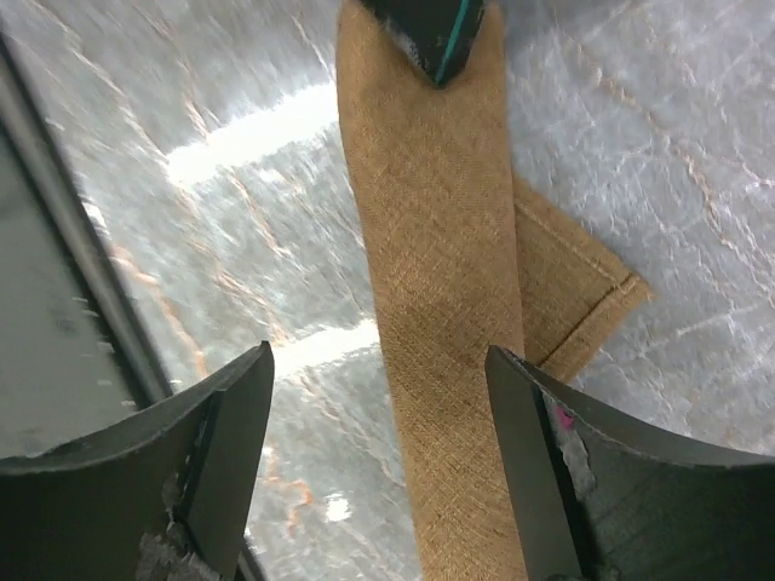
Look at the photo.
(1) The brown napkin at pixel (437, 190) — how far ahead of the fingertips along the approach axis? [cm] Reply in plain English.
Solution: About 5.9cm along the axis.
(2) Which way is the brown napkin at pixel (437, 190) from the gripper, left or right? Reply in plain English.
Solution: Right, I think.
